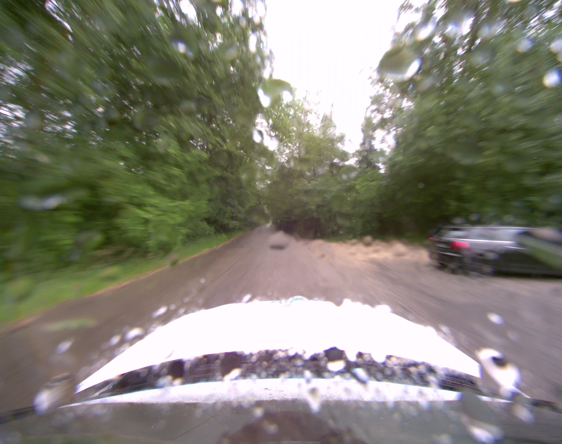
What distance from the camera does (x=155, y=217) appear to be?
6.57m

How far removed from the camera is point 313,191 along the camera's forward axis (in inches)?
711

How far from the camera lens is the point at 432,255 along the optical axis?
6835 mm

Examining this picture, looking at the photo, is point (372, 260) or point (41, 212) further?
point (372, 260)

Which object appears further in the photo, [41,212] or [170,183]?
[170,183]

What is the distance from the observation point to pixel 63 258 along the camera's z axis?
5.27m

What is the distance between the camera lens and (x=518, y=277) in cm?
579

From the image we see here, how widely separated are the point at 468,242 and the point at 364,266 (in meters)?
2.92

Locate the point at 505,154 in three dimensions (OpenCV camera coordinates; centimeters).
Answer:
(1021, -305, 974)

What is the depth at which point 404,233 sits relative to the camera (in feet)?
59.2

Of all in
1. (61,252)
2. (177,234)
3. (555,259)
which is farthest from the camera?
(177,234)

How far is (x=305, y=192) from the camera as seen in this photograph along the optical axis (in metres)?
19.1

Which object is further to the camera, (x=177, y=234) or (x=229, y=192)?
(x=229, y=192)

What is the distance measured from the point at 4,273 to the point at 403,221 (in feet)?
71.7

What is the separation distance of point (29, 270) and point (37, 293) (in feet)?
4.75

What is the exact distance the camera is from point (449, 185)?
1272cm

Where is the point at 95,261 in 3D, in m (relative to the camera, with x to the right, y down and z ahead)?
(-5.61, 1.21, 6.23)

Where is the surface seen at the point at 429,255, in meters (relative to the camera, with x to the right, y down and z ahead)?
(4.86, 1.16, 7.06)

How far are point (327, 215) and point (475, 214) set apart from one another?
10.8 meters

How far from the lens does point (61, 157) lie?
5.36 metres

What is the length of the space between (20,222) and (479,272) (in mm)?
11476

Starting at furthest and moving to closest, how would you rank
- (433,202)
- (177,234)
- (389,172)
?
(433,202), (389,172), (177,234)

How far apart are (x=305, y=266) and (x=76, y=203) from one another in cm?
710
